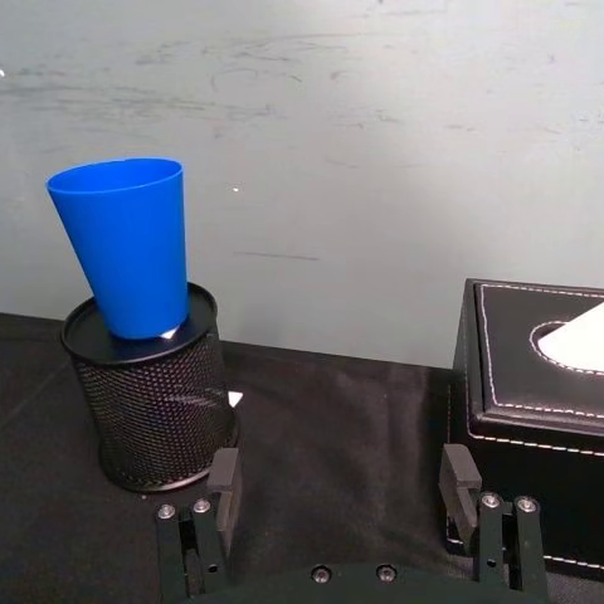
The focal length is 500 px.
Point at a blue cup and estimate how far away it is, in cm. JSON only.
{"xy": [130, 246], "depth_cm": 22.4}
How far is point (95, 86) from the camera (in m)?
0.62
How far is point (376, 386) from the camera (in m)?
0.36
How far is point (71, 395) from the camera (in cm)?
36.5
